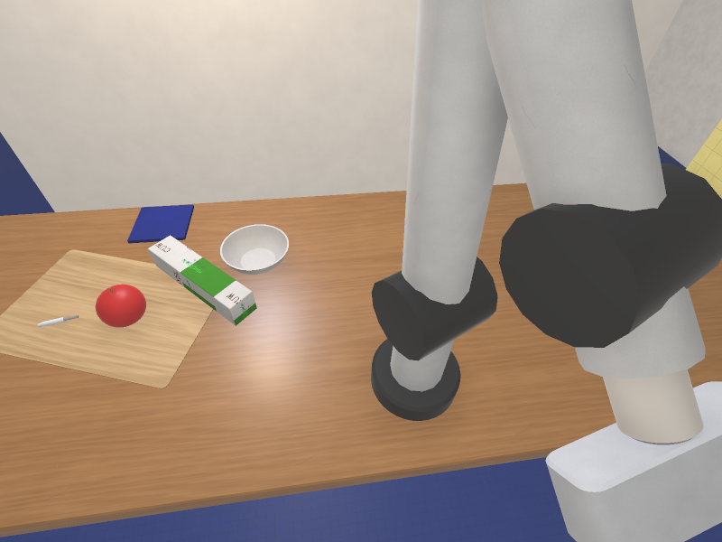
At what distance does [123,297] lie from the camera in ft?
1.790

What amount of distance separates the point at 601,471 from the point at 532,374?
32.6 cm

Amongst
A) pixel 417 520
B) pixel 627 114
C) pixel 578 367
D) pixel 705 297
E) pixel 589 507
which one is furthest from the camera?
pixel 417 520

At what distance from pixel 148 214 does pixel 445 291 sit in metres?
0.640

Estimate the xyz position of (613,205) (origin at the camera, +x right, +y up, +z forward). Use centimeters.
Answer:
(13.3, 3.5, 20.6)

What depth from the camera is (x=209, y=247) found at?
2.300ft

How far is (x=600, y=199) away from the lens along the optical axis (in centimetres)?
20.7

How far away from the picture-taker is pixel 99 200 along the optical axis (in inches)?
42.43

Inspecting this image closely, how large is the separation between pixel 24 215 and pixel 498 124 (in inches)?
34.87

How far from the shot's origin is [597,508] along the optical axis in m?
0.221

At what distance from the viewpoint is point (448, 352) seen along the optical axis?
43.9cm

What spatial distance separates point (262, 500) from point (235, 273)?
0.844 metres

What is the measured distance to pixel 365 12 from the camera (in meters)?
0.840

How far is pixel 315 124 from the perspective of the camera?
3.296 feet

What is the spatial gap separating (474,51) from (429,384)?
1.194 ft

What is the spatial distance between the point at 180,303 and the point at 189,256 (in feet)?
0.242

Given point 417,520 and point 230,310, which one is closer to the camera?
point 230,310

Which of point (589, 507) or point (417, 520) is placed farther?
point (417, 520)

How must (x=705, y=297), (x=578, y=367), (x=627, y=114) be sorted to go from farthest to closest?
1. (x=705, y=297)
2. (x=578, y=367)
3. (x=627, y=114)

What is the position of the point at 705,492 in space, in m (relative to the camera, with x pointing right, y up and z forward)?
(0.203, -0.130, 0.230)

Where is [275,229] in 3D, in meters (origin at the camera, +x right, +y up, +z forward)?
(-0.150, 0.072, 0.685)

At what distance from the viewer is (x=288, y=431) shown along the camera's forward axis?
1.573 ft

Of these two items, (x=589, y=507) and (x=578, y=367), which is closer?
(x=589, y=507)
